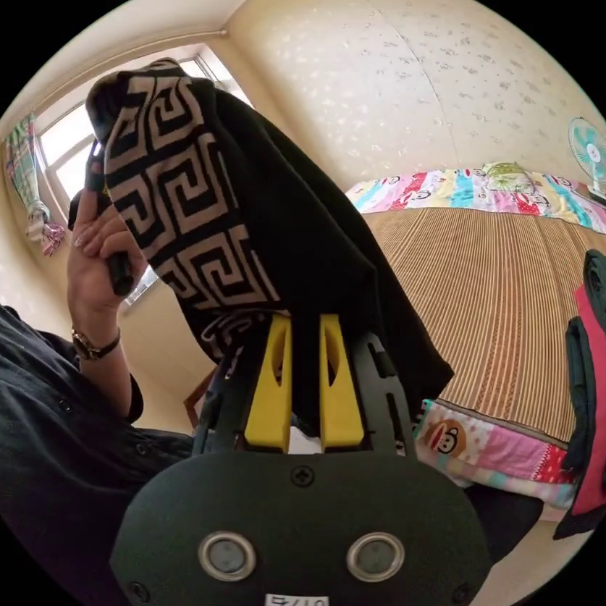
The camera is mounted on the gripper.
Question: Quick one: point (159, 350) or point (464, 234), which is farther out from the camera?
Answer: point (159, 350)

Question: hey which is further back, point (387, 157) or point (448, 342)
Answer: point (387, 157)

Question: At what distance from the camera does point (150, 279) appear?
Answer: about 1.536 m

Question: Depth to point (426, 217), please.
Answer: about 0.893 m

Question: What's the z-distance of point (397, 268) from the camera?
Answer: about 0.709 m

